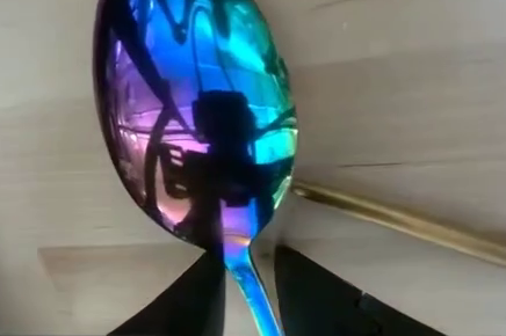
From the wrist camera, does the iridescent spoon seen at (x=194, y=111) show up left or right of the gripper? Looks like left.
